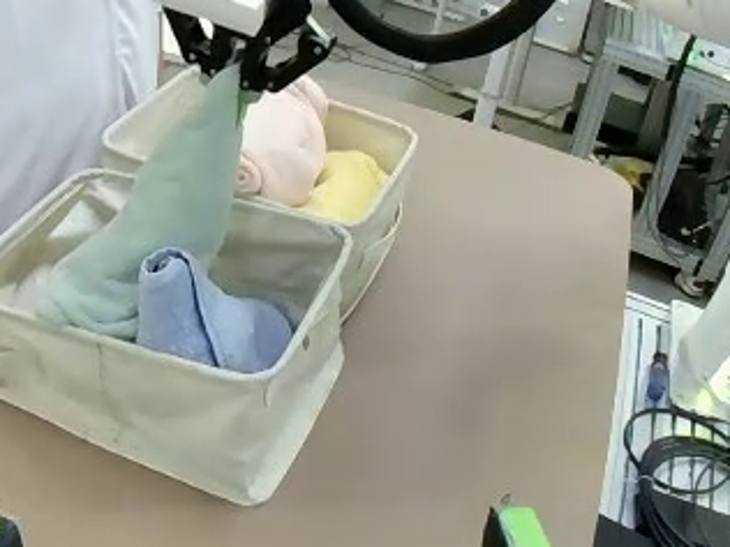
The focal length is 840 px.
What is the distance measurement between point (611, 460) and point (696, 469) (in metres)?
0.12

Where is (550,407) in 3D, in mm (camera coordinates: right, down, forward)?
(183, 128, 797)

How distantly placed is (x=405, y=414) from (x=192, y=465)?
0.696 ft

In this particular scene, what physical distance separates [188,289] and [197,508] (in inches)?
7.14

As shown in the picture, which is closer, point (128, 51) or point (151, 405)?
point (151, 405)

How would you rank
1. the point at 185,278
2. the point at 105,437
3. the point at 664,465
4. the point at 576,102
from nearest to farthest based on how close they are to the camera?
the point at 185,278 → the point at 105,437 → the point at 664,465 → the point at 576,102

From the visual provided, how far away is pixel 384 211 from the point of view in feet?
2.69

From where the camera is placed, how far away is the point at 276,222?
74.3 centimetres

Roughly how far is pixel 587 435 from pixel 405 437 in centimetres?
18.6

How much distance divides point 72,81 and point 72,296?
0.30 metres

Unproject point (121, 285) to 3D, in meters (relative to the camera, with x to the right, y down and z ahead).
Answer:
(-0.189, 0.008, 0.633)

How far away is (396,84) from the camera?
383.0cm

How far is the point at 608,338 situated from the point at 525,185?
30.5 centimetres

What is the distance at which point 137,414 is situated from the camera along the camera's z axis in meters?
0.62

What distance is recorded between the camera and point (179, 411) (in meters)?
0.60

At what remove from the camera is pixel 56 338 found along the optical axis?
1.956 feet

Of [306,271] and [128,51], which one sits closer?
[306,271]

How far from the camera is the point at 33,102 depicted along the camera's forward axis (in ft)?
2.60

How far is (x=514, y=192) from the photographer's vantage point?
1.12 meters

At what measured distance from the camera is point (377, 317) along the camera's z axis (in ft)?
2.80

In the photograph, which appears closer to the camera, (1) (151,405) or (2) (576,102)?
(1) (151,405)

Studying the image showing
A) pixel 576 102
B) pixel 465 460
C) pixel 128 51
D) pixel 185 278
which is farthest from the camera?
pixel 576 102

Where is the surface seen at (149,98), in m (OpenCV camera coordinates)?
(-0.229, -0.192, 0.870)
